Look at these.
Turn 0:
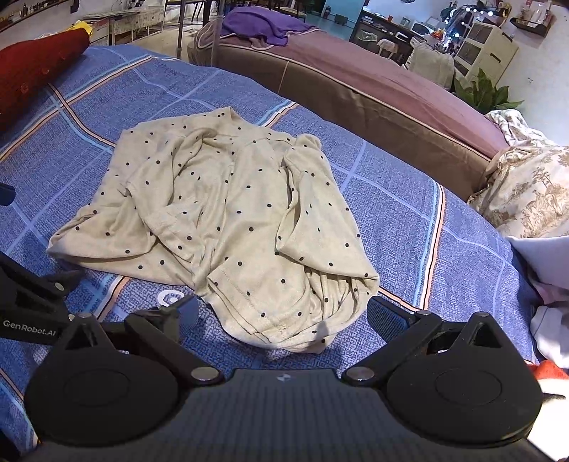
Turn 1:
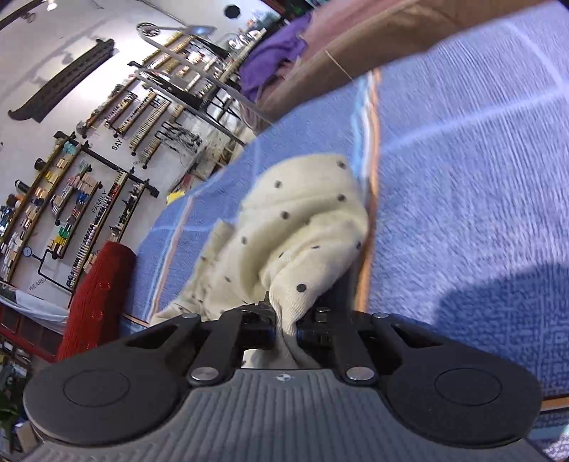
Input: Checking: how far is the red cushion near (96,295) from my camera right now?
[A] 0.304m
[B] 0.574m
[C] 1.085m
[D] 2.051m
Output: [A]
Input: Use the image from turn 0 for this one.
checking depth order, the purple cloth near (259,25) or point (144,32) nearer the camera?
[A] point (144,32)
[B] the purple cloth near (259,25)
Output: [B]
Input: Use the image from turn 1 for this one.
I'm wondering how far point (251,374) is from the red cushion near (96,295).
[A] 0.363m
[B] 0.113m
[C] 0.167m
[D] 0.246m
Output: [A]
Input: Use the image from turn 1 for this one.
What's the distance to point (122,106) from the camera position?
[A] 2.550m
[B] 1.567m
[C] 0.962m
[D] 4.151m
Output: [A]
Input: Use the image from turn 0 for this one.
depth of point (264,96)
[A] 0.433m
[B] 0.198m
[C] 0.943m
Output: [A]
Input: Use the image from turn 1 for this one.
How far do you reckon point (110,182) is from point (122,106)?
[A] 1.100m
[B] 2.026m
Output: [A]
